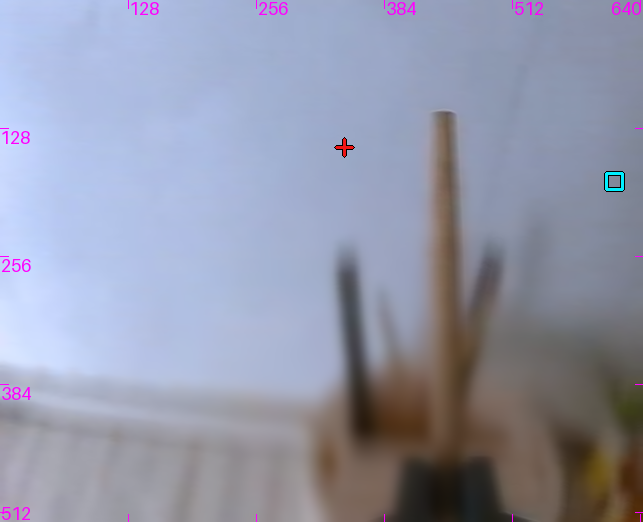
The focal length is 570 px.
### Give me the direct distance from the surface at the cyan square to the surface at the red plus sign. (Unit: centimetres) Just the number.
16.3

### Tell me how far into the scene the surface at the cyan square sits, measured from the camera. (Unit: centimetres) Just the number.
30.7

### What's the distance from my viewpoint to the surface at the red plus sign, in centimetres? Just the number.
31.5

